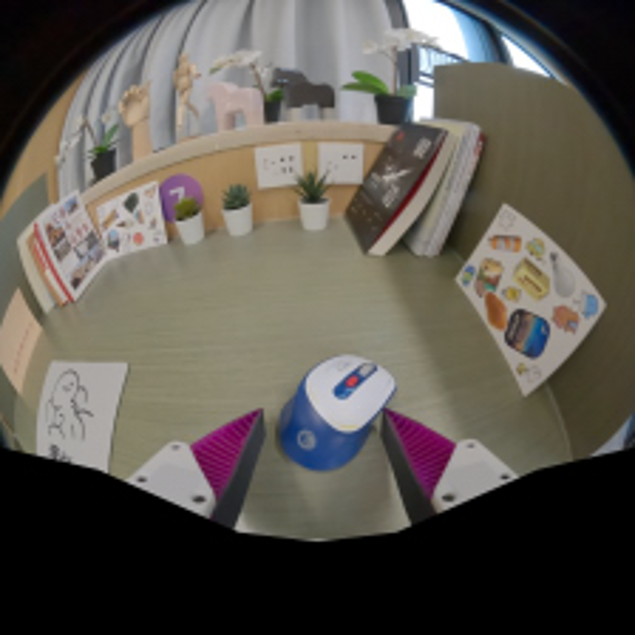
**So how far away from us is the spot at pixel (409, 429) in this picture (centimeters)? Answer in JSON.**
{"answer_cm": 12.3}

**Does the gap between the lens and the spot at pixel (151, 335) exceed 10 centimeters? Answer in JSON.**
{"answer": true}

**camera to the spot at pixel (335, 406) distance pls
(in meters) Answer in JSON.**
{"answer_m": 0.144}

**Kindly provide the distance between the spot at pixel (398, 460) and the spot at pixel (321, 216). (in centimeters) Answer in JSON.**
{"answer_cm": 41.2}

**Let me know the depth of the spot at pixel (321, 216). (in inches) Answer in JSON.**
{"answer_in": 16.8}

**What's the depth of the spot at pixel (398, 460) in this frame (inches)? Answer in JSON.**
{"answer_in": 4.2}

